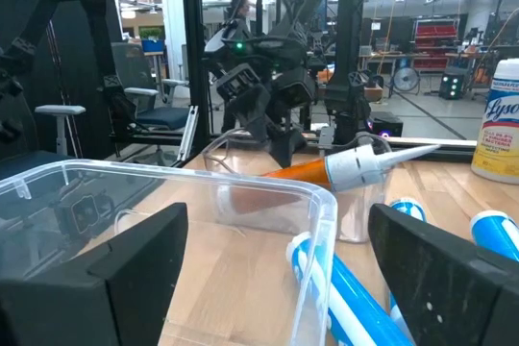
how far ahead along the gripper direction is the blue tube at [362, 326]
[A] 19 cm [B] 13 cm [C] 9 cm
[C]
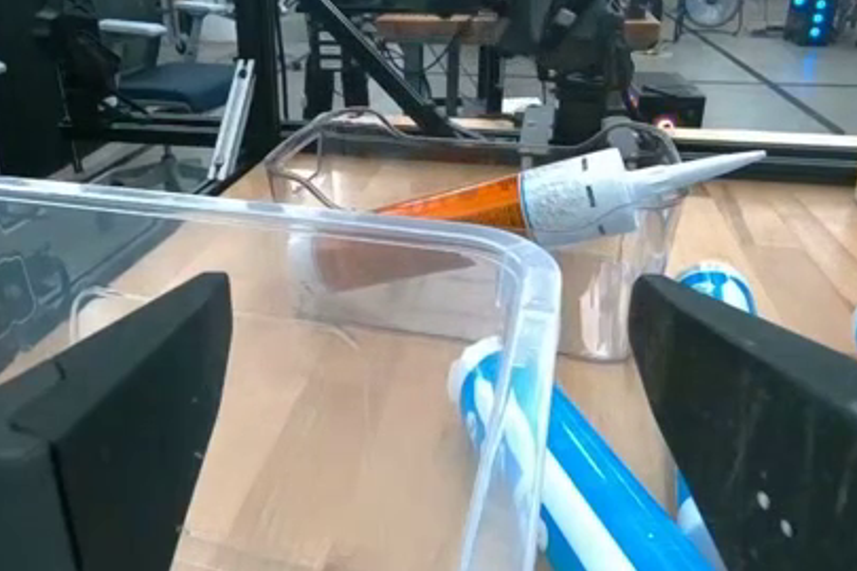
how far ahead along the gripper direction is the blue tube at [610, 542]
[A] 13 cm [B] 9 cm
[B]
